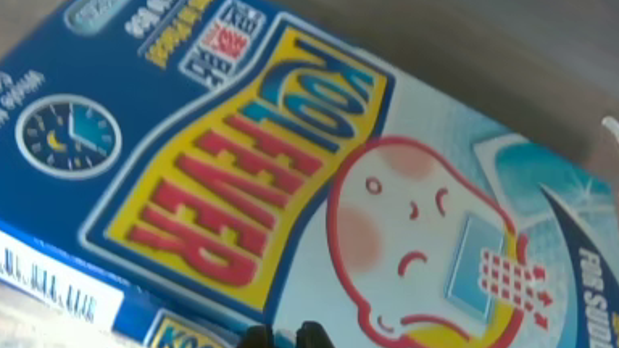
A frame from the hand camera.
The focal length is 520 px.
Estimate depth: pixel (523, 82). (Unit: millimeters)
194
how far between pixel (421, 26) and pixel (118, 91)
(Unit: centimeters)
11
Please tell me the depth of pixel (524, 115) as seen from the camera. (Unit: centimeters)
20
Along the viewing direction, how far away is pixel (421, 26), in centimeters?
19
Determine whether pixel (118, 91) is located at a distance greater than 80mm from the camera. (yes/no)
yes
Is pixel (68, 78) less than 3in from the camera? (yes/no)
no
